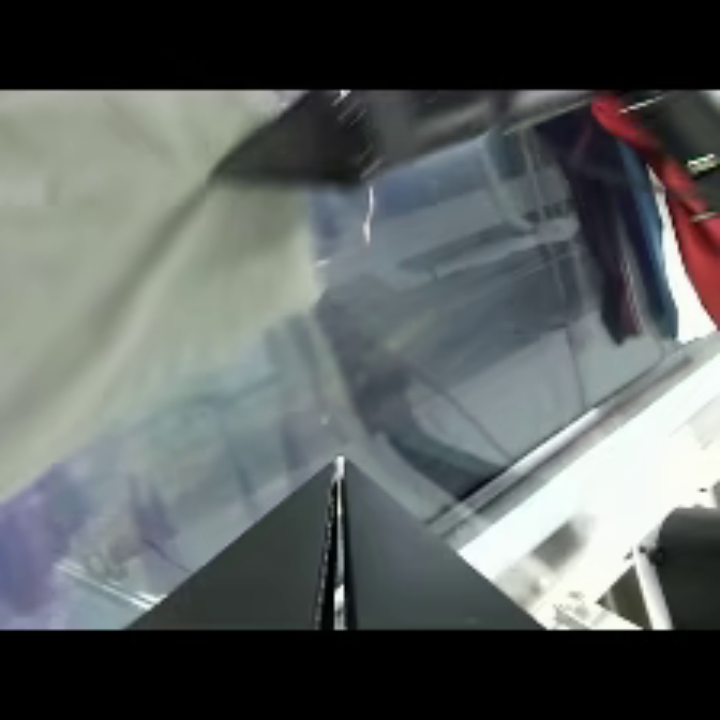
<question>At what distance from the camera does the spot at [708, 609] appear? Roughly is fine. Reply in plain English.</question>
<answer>Looks like 28 inches.</answer>
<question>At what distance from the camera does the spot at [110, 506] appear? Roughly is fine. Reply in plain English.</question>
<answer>Looks like 17 inches.</answer>
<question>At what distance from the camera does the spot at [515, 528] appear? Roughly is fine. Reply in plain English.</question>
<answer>Looks like 26 inches.</answer>
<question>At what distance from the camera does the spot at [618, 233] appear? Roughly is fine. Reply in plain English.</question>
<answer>Looks like 30 inches.</answer>
